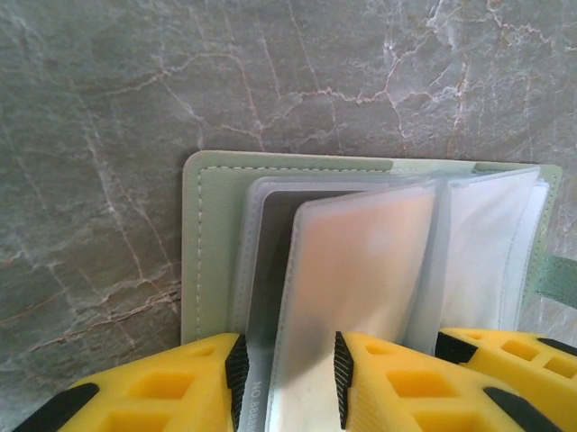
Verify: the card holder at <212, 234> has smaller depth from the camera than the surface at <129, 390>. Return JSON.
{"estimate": false}

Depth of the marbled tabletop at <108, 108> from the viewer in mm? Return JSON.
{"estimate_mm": 68}

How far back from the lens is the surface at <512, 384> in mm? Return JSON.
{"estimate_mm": 115}

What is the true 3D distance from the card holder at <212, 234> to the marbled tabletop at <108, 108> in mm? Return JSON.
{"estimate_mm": 35}

